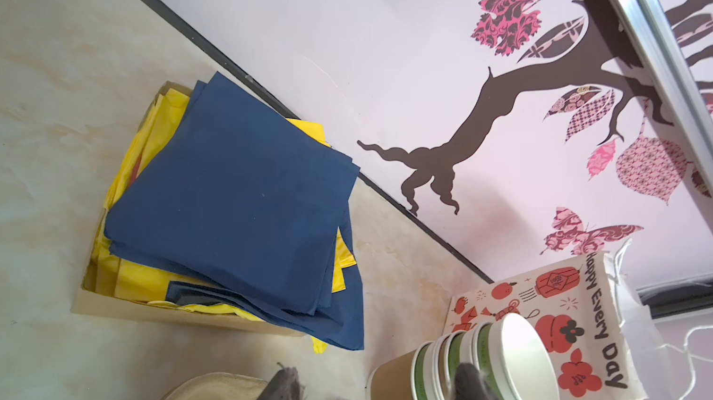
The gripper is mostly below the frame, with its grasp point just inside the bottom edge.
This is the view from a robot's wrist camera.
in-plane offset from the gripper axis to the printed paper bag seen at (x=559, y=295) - 25.6 cm to the right, 20.9 cm down.
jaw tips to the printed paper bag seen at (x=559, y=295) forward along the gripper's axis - 26.8 cm.
